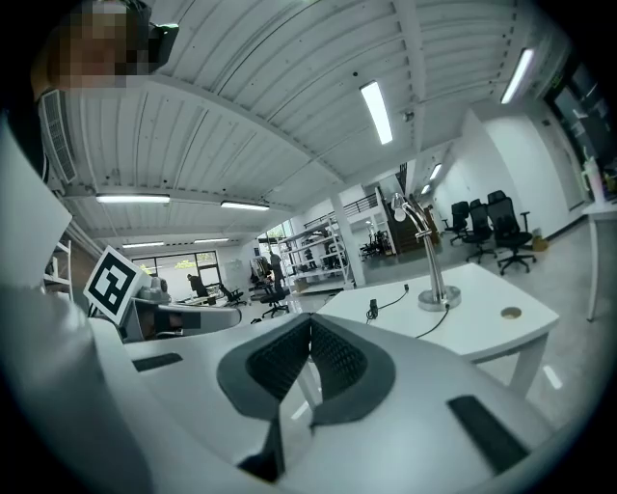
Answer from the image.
[INFO] farther item, pixel x=422, y=326 vs the lamp at x=431, y=260: the lamp at x=431, y=260
[INFO] pixel x=283, y=205 vs pixel x=368, y=161 farther: pixel x=283, y=205
[INFO] farther from camera (pixel x=300, y=154 vs pixel x=265, y=224): pixel x=265, y=224
[INFO] pixel x=297, y=289 vs pixel x=244, y=140 farther: pixel x=297, y=289
